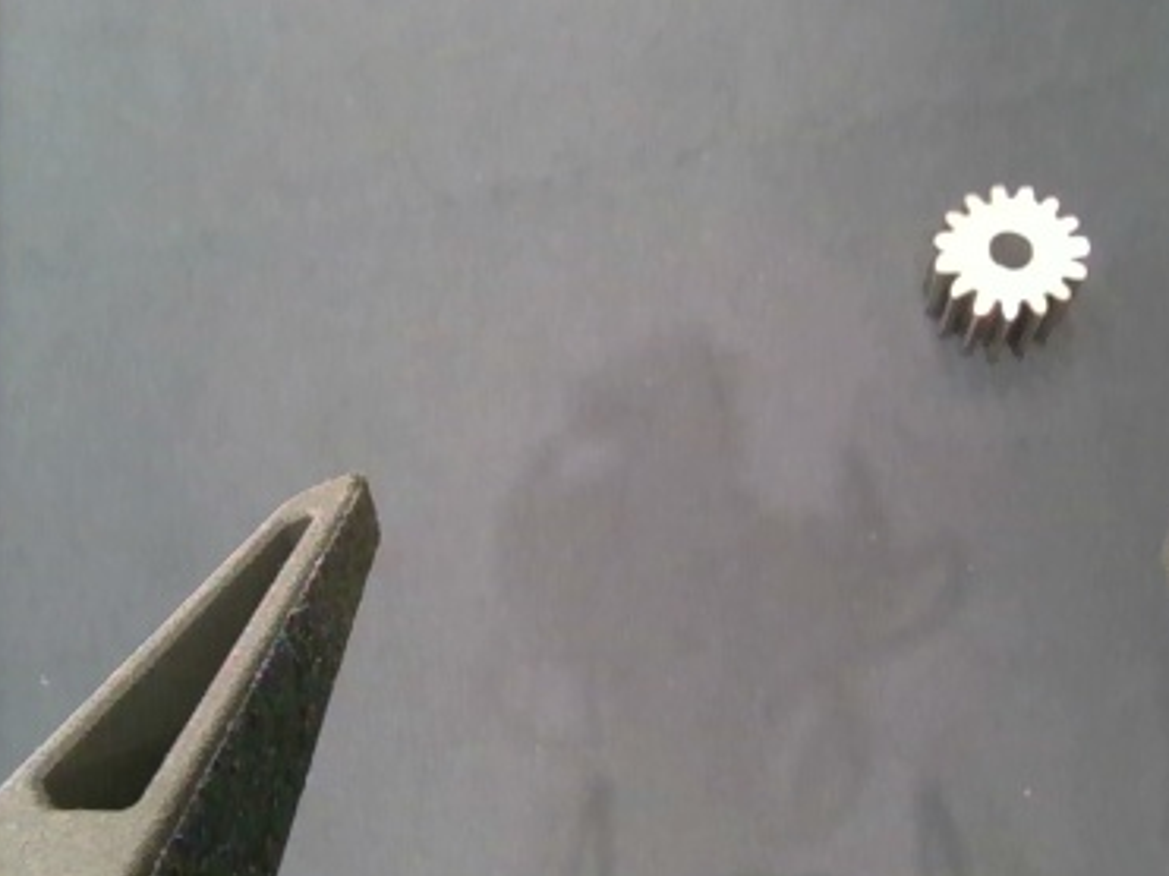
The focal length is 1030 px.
After a vertical flip of this frame, where would the gear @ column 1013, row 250 appear: right or left?
(1) left
(2) right
Answer: 2
Suppose you stand behind the camera facing the same way. Which shoulder, right or left, is the gear farther from?
(1) right
(2) left
Answer: 2
